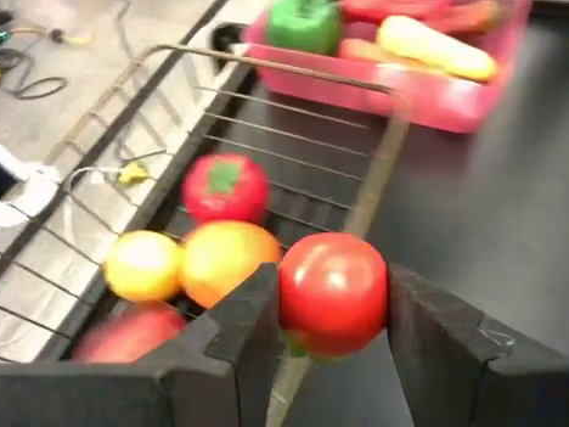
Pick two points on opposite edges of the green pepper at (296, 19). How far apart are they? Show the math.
True size ≈ 7.6 cm
Endpoints: (269, 15), (341, 27)
Apparent size = √((341 − 269)² + (27 − 15)²) = 73 px
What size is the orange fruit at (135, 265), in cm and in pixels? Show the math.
True size ≈ 5.9 cm
Endpoints: (103, 265), (180, 265)
Apparent size = 180 − 103 = 77 px
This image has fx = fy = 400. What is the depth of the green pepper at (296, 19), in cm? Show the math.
Distance = focal length × true size ÷ apparent size = 400 × 7.6 ÷ 73 = 41.6 cm
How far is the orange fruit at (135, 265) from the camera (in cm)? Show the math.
Distance = focal length × true size ÷ apparent size = 400 × 5.9 ÷ 77 = 30.6 cm
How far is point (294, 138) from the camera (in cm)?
41.4
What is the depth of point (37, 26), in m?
2.370
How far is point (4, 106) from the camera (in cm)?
200.4
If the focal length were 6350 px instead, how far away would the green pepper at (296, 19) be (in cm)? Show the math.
Distance = focal length × true size ÷ apparent size = 6350 × 7.6 ÷ 73 = 661.1 cm
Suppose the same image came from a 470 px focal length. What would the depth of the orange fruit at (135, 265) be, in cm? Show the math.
Distance = focal length × true size ÷ apparent size = 470 × 5.9 ÷ 77 = 36.0 cm
